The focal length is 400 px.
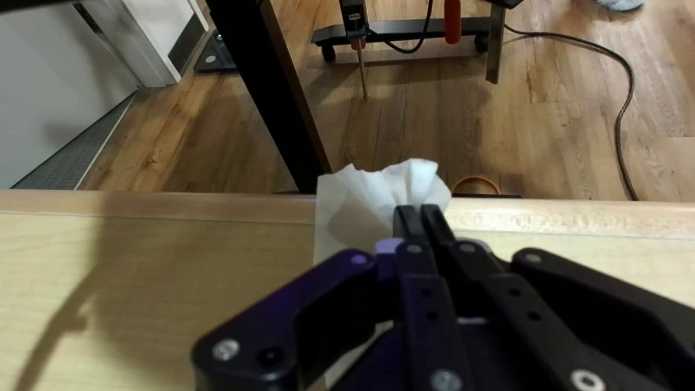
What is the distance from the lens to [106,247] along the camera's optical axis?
0.21 meters

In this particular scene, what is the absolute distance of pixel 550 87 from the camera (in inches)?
49.17

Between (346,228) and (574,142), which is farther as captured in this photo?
(574,142)

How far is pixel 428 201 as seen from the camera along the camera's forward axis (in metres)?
0.17

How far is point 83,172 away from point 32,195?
1.40m

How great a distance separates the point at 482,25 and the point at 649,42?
52.4 cm

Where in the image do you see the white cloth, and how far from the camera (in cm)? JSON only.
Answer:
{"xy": [353, 217], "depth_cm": 17.9}

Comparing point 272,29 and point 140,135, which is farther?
point 140,135

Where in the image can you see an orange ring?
(478, 178)

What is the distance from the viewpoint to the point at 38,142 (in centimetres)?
142.9

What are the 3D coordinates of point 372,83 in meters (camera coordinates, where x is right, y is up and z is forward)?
(0.079, 0.399, 1.410)

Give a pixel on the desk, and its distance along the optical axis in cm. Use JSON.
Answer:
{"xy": [179, 294], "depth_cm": 18.5}

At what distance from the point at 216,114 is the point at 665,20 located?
157.8 centimetres

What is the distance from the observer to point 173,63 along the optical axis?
1.61m

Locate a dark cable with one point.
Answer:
[631,77]

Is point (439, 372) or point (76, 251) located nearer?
point (439, 372)

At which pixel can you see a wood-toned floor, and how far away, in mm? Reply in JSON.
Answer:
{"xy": [554, 119], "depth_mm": 1174}

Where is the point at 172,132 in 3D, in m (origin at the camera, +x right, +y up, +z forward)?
(-0.647, 0.235, 1.456)

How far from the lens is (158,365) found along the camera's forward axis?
16.7 cm

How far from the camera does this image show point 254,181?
4.086ft

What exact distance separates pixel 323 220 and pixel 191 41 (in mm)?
1804

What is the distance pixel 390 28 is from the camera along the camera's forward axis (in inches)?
55.80

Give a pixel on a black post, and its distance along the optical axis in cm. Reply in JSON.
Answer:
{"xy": [271, 98], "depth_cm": 70.3}
